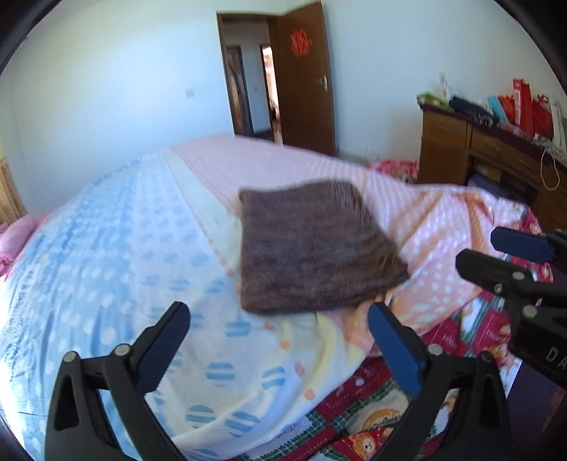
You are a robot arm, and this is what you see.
Operator: The point at x=324, y=106 or the point at x=221, y=239: which one is nearer the camera?
Robot: point at x=221, y=239
Operator: What depth would a depth sensor at the camera report for the point at x=381, y=244? I need it in centimetres. Leave out the unit.
Robot: 25.8
Operator: The point at x=112, y=329 or the point at x=371, y=186: which one is nearer the camera?
Robot: point at x=112, y=329
Operator: Tell me how far into the scene the point at x=218, y=129 sits, measured from the camera. I need it in centimetres. Leave out the unit.
Robot: 215.3
